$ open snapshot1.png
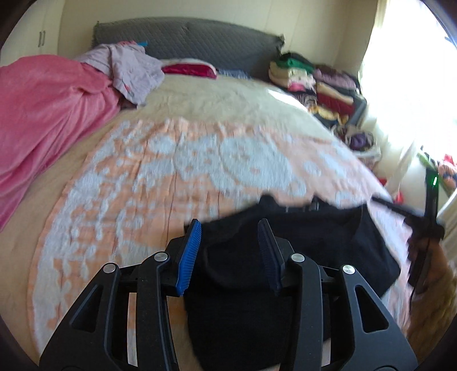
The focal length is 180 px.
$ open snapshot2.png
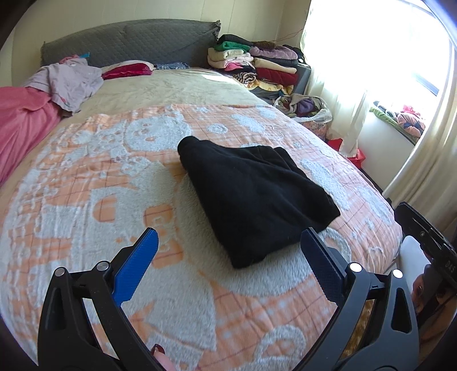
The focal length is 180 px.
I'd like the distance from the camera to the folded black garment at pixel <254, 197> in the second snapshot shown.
Roughly 22.2 centimetres.

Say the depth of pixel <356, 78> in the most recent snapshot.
Roughly 104.6 centimetres from the viewpoint.

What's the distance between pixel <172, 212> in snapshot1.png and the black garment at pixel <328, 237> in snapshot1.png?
About 27.3 centimetres apart.

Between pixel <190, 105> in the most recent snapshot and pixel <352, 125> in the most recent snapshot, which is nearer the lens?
Looks like pixel <190, 105> in the most recent snapshot.

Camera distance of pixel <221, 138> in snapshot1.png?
The depth is 46.8 centimetres.

